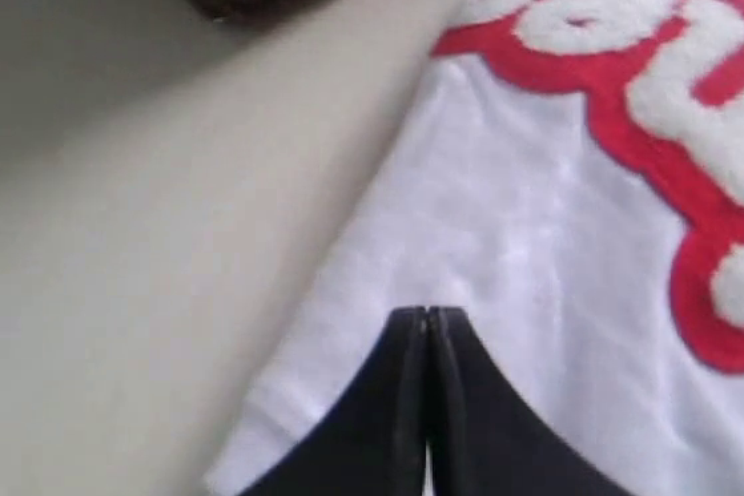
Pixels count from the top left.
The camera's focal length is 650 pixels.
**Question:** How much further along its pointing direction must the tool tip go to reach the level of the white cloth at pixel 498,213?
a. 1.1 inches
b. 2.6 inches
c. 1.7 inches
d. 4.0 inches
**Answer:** b

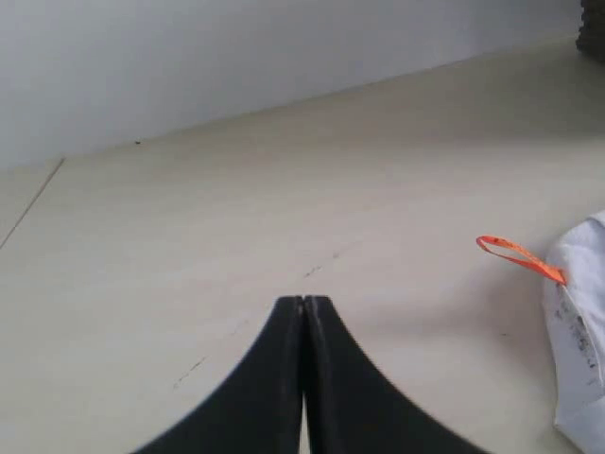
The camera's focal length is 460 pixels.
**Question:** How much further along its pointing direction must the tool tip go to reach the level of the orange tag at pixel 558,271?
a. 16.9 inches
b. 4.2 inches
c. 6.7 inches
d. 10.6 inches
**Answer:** c

